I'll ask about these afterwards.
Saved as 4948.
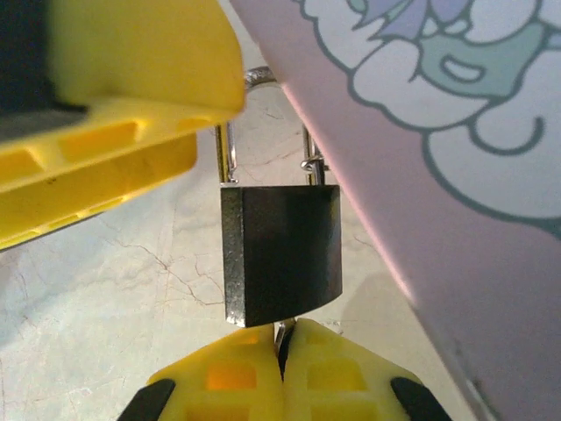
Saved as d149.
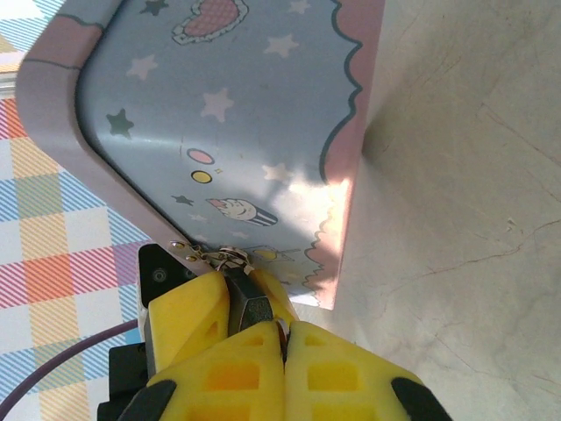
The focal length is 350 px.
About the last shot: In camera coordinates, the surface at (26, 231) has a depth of 69.9 cm.
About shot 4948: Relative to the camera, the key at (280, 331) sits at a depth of 8.3 cm.
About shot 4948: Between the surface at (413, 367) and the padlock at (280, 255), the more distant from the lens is the surface at (413, 367).
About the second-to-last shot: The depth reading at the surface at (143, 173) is 9.4 cm.
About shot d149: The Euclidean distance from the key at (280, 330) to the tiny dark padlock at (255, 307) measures 3.1 cm.
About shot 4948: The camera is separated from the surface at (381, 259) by 11.7 cm.
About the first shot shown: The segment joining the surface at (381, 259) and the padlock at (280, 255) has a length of 5.3 cm.
